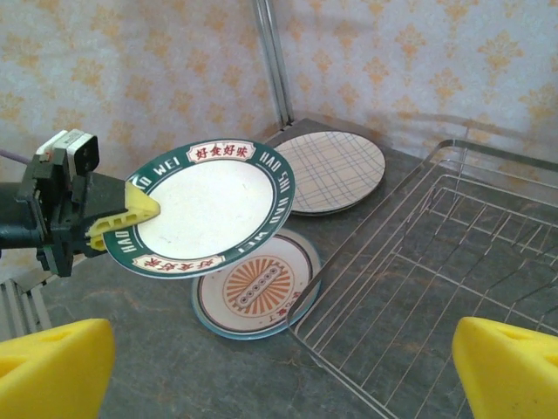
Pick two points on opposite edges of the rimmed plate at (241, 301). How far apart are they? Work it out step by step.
Actual span ≈ 19.3 cm
Edge pixels: (204, 325), (318, 258)
Apparent span = √((318 - 204)² + (325 - 258)²) = 132 px
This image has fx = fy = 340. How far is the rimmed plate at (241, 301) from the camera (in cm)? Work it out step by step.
Distance from the camera = focal length × actual span / apparent span = 340 × 19.3 / 132 = 49.7 cm
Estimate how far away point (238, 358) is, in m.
0.457
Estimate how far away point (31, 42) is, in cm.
54.2
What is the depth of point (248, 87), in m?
0.844
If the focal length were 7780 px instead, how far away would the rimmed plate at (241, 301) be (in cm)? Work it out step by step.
Distance from the camera = focal length × actual span / apparent span = 7780 × 19.3 / 132 = 1137.5 cm
